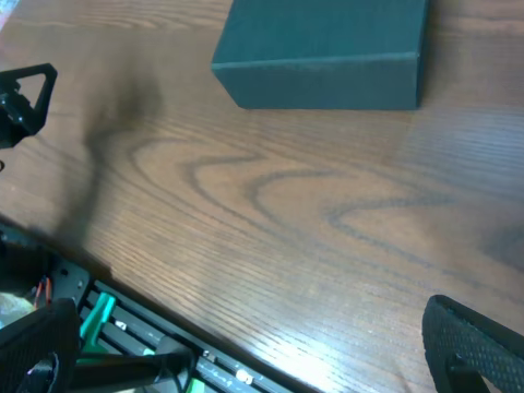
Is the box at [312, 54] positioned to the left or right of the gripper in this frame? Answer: right
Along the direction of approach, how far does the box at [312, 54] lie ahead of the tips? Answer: approximately 10.9 inches
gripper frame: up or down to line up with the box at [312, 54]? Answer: up
